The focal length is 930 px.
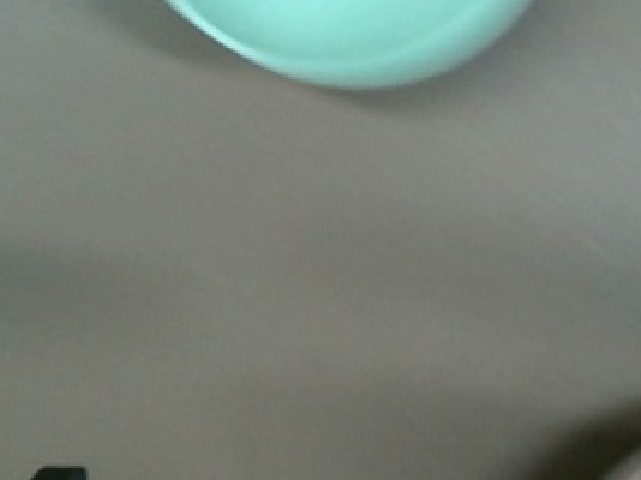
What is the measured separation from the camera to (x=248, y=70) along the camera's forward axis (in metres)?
0.328

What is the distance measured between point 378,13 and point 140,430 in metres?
0.169

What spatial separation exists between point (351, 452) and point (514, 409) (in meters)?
0.063

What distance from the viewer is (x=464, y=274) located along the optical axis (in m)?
0.342

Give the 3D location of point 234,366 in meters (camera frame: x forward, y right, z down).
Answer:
(0.342, -0.030, 0.045)

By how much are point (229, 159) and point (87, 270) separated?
62mm

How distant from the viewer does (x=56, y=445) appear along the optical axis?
1.122 ft

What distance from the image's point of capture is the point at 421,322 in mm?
344

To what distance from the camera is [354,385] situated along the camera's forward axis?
0.346m

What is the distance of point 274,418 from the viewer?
0.345 m

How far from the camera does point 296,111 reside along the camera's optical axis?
33.1 centimetres

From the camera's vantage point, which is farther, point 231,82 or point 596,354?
point 596,354

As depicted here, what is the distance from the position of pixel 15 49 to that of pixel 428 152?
0.146 meters

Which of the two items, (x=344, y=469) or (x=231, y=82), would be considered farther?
(x=344, y=469)

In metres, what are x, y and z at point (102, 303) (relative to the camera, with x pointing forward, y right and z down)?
(0.336, -0.075, 0.022)

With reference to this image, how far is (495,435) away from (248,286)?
0.109 metres

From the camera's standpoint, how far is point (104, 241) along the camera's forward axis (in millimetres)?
333

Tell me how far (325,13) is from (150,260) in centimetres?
10.6

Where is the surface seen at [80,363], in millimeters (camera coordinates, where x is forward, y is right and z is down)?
(339, -83, 42)

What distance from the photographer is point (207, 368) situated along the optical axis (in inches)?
13.44
